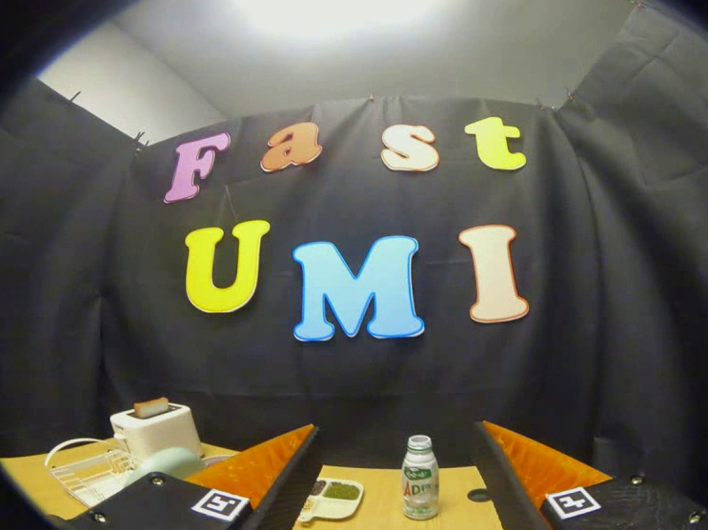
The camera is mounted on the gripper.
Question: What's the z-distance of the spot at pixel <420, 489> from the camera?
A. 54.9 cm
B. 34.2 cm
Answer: B

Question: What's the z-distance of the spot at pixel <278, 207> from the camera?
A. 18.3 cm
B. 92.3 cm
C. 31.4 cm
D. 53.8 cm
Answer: B

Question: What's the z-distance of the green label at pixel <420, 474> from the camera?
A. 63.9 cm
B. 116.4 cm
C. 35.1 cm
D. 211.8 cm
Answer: C

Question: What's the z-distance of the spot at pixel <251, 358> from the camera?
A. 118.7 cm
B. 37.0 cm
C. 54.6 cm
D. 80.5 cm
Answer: D

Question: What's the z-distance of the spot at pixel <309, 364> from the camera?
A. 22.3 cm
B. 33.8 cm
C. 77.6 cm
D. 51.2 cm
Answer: C

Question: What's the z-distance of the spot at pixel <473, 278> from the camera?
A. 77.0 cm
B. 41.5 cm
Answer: A

